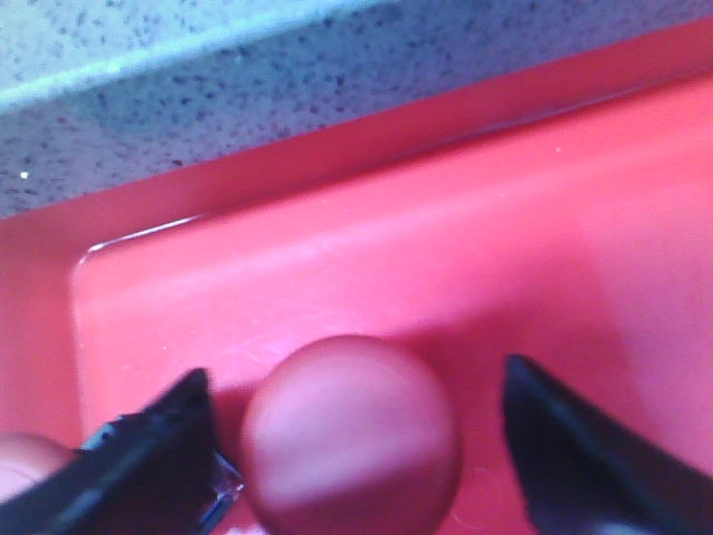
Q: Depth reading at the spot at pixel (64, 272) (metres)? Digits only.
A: 0.186
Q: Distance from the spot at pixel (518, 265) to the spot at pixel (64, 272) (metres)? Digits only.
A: 0.149
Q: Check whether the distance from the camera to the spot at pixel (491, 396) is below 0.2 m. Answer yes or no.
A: Yes
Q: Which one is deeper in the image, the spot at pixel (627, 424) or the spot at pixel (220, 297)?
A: spot at pixel (220, 297)
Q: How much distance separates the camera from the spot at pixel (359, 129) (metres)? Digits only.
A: 0.155
